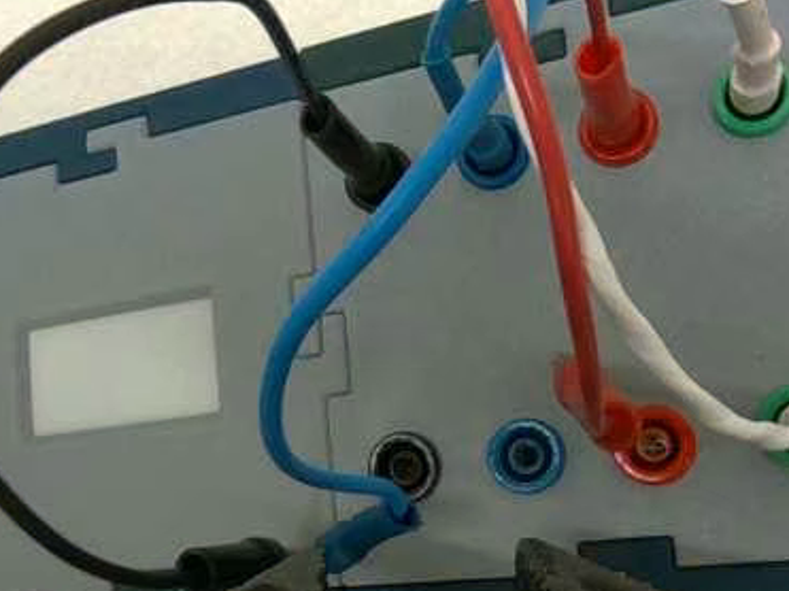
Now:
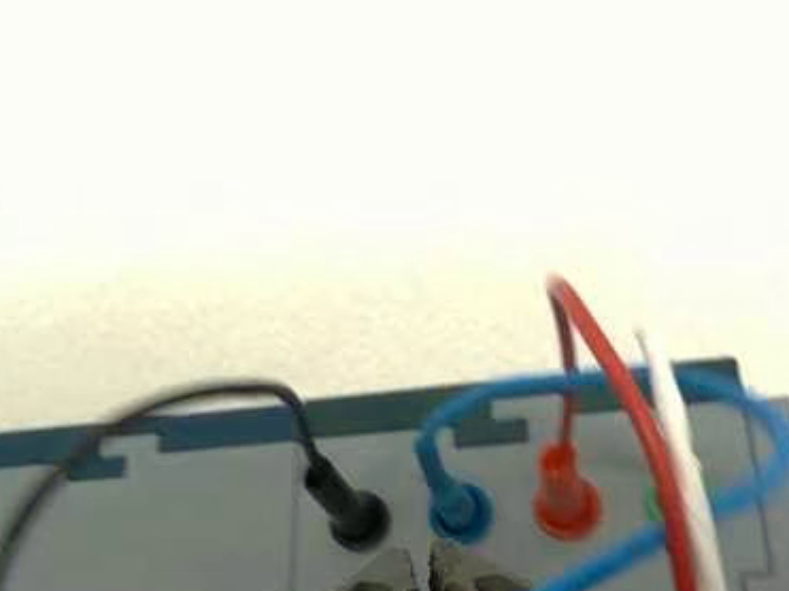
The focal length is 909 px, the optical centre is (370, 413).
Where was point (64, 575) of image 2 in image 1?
[73, 285]
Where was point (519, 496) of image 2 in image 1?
[562, 123]
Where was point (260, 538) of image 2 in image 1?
[272, 215]
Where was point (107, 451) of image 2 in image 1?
[94, 144]
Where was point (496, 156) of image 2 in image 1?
out of view
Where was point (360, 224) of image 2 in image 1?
out of view
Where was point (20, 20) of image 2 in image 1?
out of view
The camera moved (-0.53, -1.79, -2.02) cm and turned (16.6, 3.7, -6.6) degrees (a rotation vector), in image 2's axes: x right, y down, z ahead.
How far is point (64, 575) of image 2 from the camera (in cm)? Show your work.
In image 1: (73, 285)
Lens distortion: small
With the camera's turn undone = (73, 285) rotated by (-16.6, -3.7, 6.6) degrees = (9, 512)
Shift in y = 512 - 575 = -63 px
Pixels from centre = 512 - 413 = 99 px
Depth = (focal length · move down - pixels from centre · move ahead) / shift = (909 · (-1.79) - 99 · (-2.02)) / (-63) = (-1627.11 - (-199.98)) / (-63) = -1427.13 / (-63) = 22.7 cm
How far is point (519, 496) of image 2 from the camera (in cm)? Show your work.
In image 1: (562, 123)
Lens distortion: small
With the camera's turn undone = (562, 123) rotated by (-16.6, -3.7, 6.6) degrees = (510, 416)
Shift in y = 416 - 496 = -80 px
Pixels from centre = 416 - 413 = 3 px
Depth = (focal length · move down - pixels from centre · move ahead) / shift = (909 · (-1.79) - 3 · (-2.02)) / (-80) = (-1627.11 - (-6.06)) / (-80) = -1621.05 / (-80) = 20.3 cm
